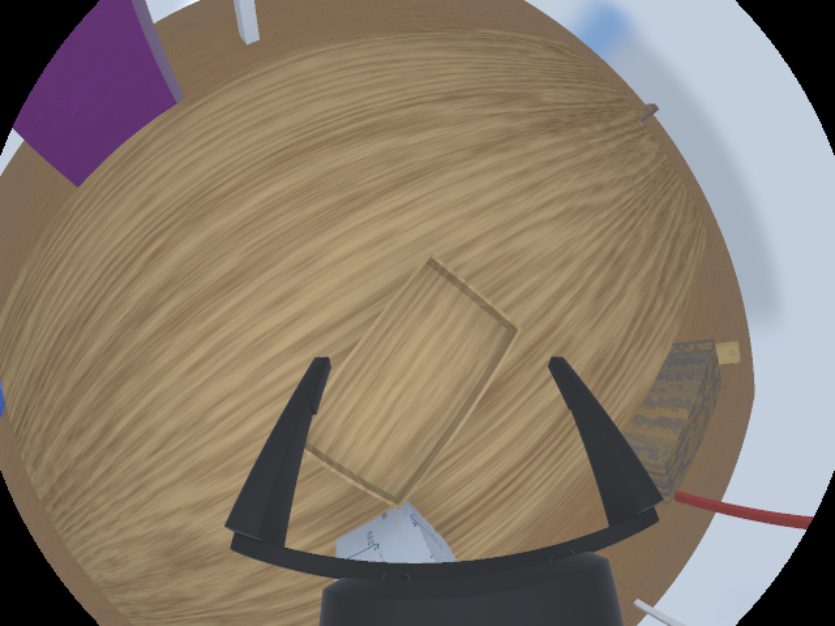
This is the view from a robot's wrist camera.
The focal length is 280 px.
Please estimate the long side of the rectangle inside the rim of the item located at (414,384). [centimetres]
15.0cm.
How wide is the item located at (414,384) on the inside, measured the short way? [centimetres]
8.2cm.
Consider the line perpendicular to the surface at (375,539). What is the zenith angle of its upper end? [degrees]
90 degrees.
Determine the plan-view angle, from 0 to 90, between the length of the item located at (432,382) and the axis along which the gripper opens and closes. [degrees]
54 degrees.
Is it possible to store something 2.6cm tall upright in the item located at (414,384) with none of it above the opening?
No.
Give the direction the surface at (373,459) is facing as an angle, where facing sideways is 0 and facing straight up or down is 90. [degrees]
90 degrees.
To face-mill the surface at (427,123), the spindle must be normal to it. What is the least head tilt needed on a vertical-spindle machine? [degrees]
0 degrees.
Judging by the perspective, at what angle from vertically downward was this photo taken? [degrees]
16 degrees.
